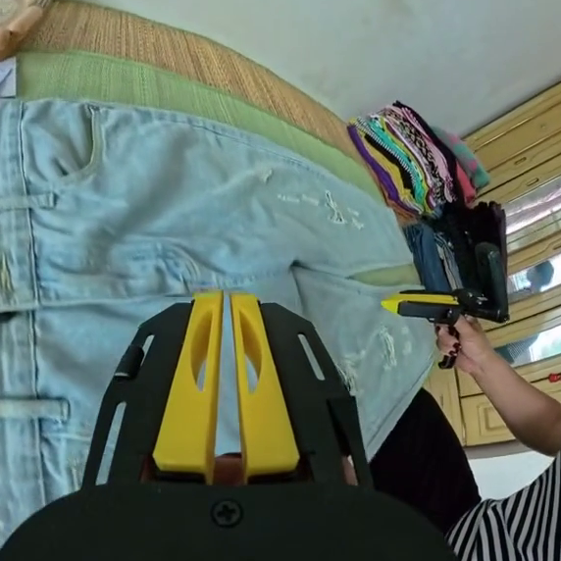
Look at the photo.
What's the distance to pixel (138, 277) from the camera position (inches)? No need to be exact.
Close to 10 inches.
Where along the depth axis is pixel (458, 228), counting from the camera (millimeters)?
It's 1327 millimeters away.
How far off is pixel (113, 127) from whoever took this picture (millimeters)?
It's 283 millimeters away.
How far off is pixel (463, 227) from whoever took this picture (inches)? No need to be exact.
52 inches.
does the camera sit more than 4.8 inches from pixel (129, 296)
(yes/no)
yes
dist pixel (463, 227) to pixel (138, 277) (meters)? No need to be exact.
Around 1.57 meters.
